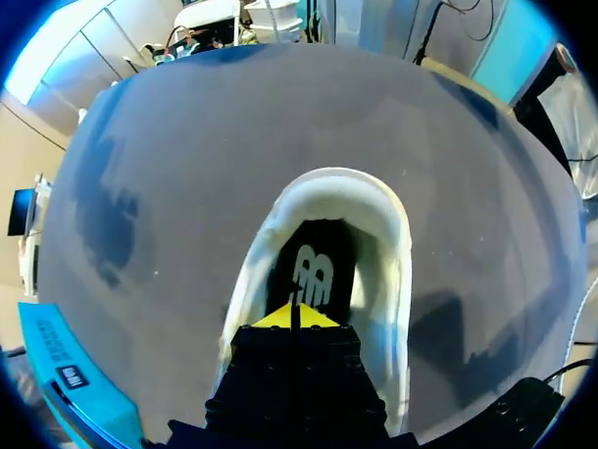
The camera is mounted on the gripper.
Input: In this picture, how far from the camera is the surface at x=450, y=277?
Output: About 157 millimeters.
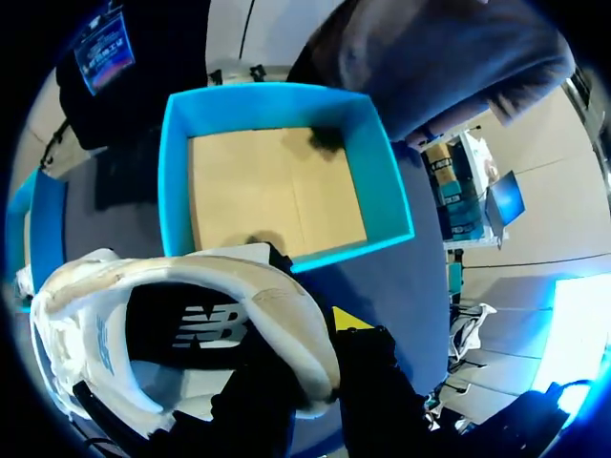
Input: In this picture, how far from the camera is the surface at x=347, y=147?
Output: About 444 millimeters.
